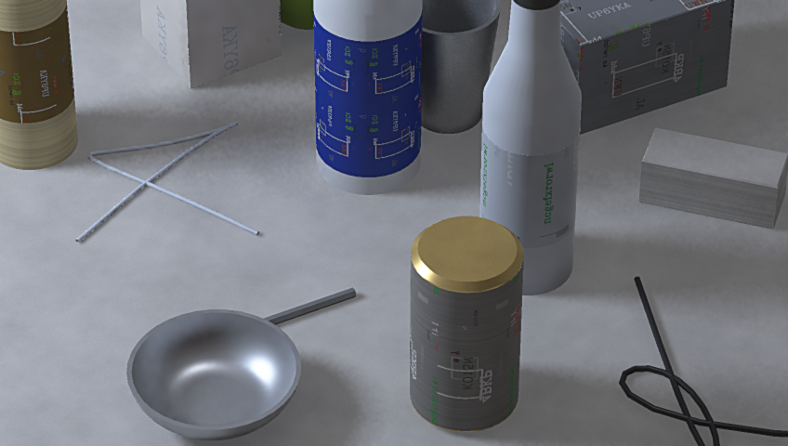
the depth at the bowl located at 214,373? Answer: 1.91 m
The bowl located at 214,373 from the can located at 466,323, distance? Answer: 0.18 m
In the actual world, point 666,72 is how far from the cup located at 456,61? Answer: 0.15 m
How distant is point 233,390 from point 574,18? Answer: 0.36 m
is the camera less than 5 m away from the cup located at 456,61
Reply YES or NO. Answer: YES
